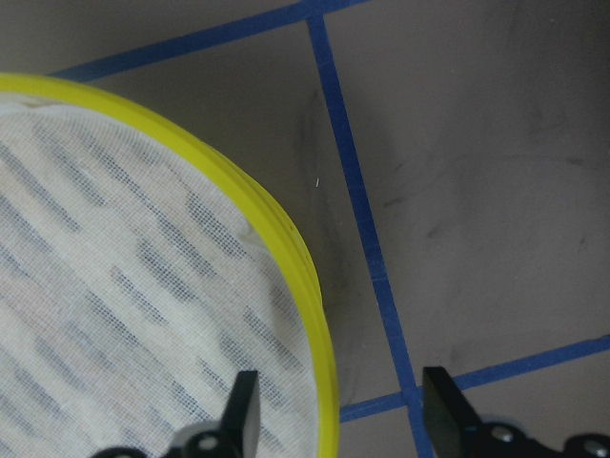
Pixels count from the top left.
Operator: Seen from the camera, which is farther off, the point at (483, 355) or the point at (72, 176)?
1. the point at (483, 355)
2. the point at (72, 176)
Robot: 1.
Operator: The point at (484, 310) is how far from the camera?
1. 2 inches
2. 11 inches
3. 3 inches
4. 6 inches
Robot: 2.
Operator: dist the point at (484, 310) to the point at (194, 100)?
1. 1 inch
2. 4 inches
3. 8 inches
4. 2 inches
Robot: 3.
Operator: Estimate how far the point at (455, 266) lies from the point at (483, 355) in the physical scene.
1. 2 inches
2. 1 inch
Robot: 1.
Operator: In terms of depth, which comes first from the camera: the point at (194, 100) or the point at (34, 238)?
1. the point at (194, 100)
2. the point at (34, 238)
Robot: 2.
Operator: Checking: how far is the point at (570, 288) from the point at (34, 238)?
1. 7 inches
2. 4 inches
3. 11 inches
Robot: 3.
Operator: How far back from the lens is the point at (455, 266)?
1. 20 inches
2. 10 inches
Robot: 2.
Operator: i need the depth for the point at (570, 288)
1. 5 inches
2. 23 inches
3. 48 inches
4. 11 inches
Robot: 4.
